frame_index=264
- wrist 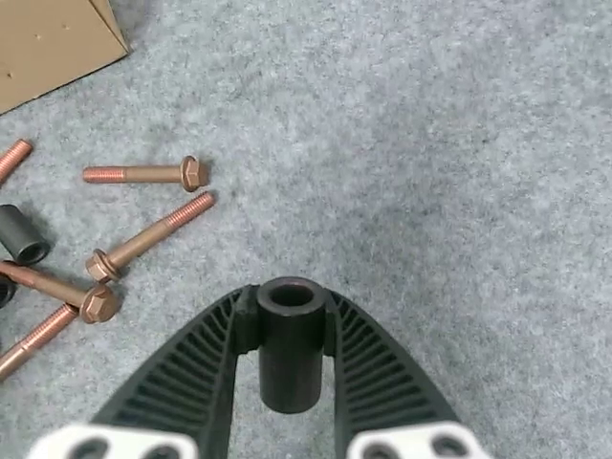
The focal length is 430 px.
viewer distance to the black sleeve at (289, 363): 12.5 centimetres
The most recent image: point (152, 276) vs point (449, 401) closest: point (449, 401)
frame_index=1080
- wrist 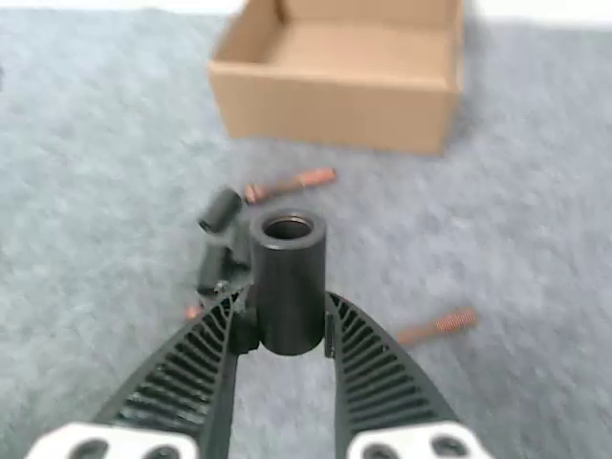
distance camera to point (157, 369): 9.3 centimetres
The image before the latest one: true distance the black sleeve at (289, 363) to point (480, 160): 17.1 centimetres
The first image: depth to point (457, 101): 25.3 centimetres
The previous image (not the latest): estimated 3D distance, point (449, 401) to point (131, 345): 15.9 centimetres
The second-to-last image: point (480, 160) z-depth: 24.0 centimetres
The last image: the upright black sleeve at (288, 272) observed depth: 10.9 centimetres
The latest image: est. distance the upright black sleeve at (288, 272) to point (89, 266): 25.4 centimetres
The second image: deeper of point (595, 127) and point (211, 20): point (211, 20)
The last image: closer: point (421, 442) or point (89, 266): point (421, 442)
